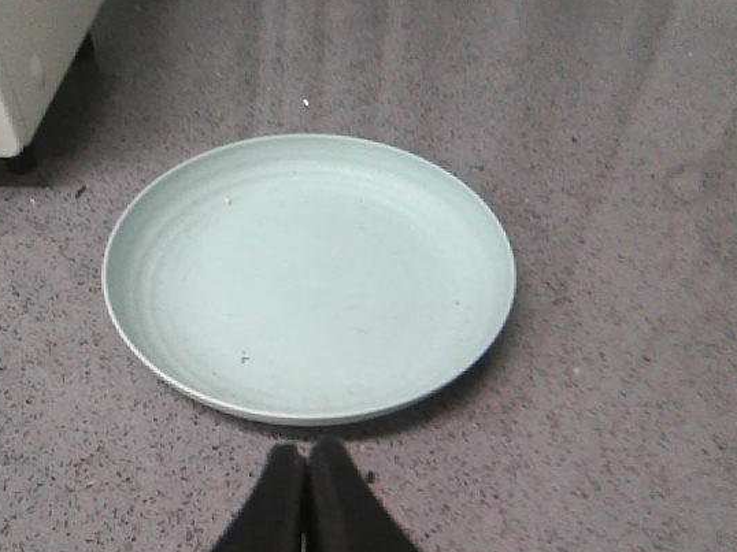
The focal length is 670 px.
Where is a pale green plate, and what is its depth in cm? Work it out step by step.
Location: (302, 278)
Endpoints: (103, 280), (514, 280)
Span in pixels = 514 - 103 = 411 px
Actual span ≈ 19.6 cm
Distance from the camera = focal length * actual span / span in pixels = 670 * 19.6 / 411 = 32.0 cm
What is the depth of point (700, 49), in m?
0.537
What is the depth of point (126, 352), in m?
0.323
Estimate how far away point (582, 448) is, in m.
0.288
